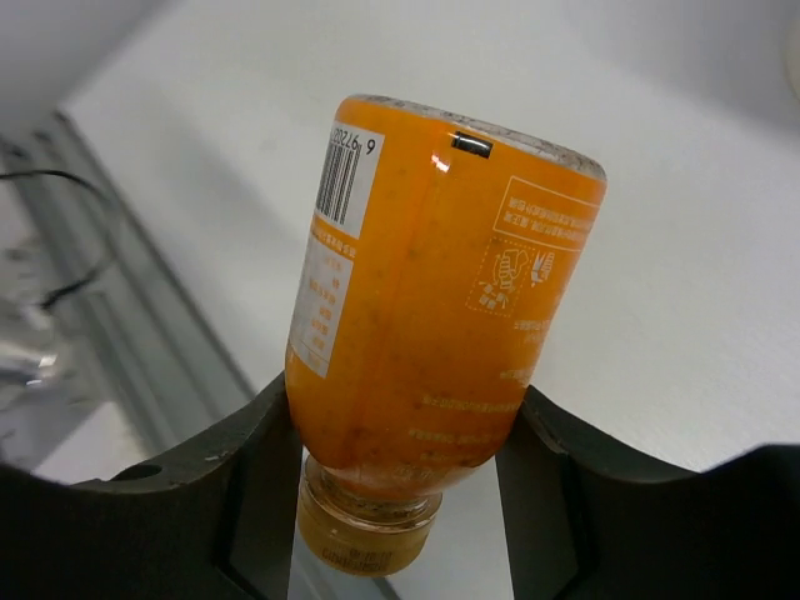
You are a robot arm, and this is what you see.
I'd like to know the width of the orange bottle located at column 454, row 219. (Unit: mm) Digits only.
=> 57
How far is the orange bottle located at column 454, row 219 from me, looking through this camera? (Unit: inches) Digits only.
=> 3.7
